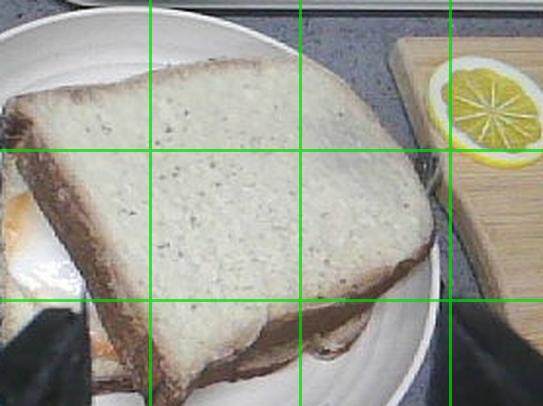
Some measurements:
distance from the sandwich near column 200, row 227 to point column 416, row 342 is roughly 88 millimetres
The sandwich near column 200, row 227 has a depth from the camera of 304 millimetres.
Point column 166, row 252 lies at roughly 294 millimetres from the camera.
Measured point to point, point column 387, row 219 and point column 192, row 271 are 84 millimetres apart.
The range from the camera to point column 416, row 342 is 334 millimetres.
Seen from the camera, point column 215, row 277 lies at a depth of 296 millimetres.
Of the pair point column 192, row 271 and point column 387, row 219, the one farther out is point column 387, row 219.
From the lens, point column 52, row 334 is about 107 millimetres away.
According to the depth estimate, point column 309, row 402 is 333 millimetres from the camera.
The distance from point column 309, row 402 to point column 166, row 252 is 80 millimetres.
